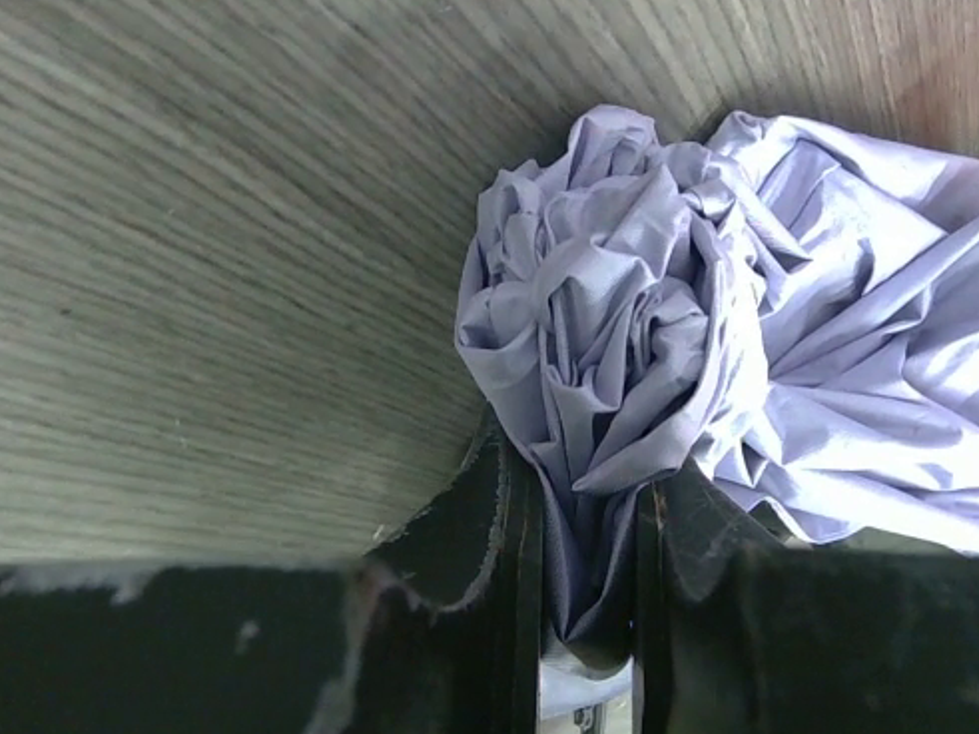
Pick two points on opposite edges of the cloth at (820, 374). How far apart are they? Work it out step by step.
Actual size ≈ 9.4 cm
Opposite edges: (775, 118), (848, 533)
Apparent size = √((848 − 775)² + (533 − 118)²) = 421 px
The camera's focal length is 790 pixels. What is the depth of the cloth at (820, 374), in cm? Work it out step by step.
Distance = focal length × actual size ÷ apparent size = 790 × 9.4 ÷ 421 = 17.6 cm
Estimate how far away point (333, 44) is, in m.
0.10
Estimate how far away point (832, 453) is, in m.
0.17
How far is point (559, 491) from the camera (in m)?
0.11
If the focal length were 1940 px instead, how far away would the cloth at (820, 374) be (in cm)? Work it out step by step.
Distance = focal length × actual size ÷ apparent size = 1940 × 9.4 ÷ 421 = 43.3 cm
